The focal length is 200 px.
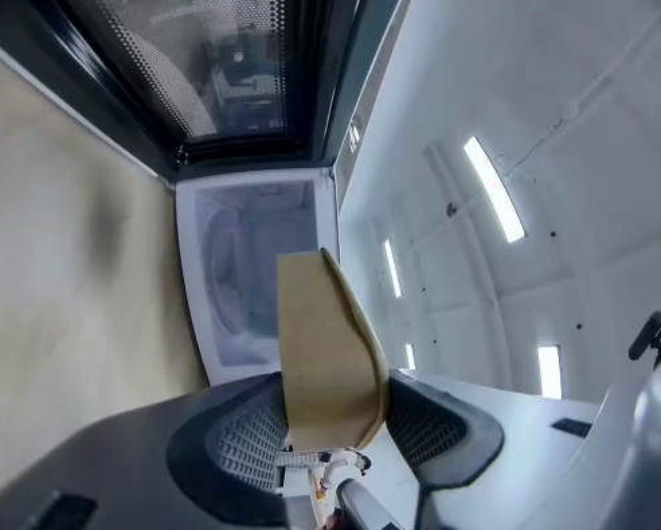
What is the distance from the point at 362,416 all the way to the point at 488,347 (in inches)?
133.40

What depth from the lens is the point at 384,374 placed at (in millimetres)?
84

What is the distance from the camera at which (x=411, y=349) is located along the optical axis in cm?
382.5

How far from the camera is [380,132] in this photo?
9.100ft

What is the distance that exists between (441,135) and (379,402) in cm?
389.0

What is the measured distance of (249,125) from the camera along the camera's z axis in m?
0.186

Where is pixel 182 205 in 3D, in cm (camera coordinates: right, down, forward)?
(-21.6, -8.9, 25.3)

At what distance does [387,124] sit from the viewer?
2.631 m

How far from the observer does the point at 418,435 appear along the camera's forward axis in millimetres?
62

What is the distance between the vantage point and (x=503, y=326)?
2153mm

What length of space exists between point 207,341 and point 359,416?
0.960ft

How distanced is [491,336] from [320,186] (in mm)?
3249

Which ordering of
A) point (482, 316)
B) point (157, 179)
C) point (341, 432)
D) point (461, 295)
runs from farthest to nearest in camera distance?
point (461, 295) > point (482, 316) > point (157, 179) > point (341, 432)

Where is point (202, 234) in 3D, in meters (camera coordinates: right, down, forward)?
(-0.194, -0.047, 0.277)

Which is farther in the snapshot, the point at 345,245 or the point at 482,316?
the point at 345,245

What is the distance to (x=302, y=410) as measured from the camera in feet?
0.266

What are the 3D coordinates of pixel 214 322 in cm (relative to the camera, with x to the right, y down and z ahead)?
(-18.4, 8.9, 28.7)

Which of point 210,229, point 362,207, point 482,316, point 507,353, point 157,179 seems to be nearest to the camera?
point 157,179

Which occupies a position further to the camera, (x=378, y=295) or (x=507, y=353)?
(x=378, y=295)

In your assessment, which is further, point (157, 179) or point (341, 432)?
point (157, 179)

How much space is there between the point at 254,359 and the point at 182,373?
0.116 metres

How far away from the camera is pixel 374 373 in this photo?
84 mm

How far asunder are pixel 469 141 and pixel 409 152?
1579 mm
